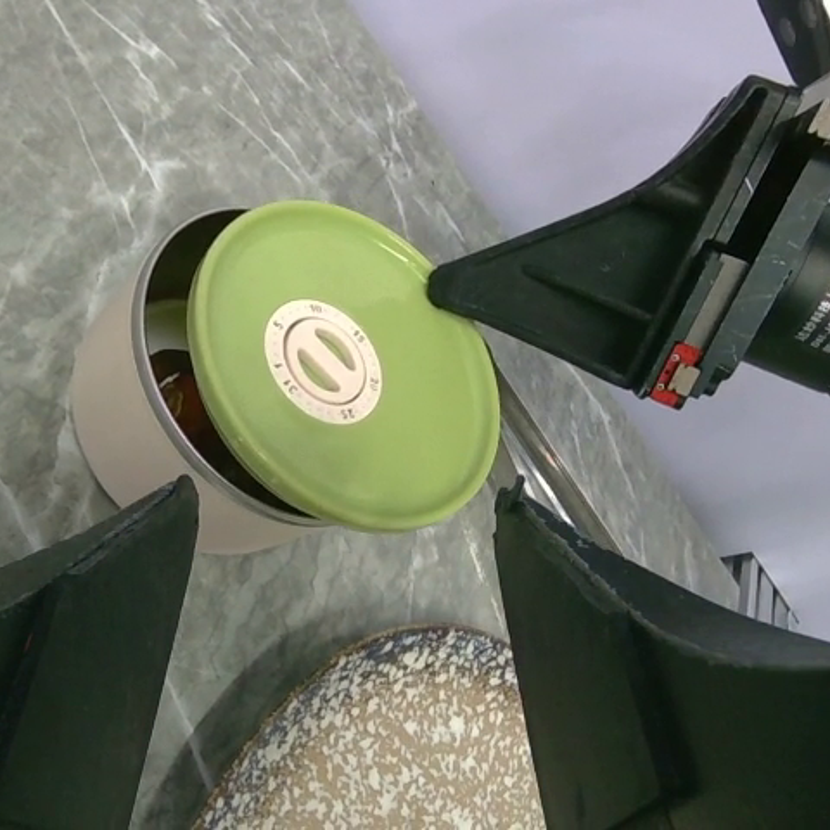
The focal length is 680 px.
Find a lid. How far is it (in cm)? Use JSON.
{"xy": [348, 389], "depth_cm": 21.3}
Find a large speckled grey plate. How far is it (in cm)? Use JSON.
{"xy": [405, 734], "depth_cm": 27.6}
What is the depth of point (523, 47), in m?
0.482
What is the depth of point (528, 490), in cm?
40.8
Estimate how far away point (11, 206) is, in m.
0.247
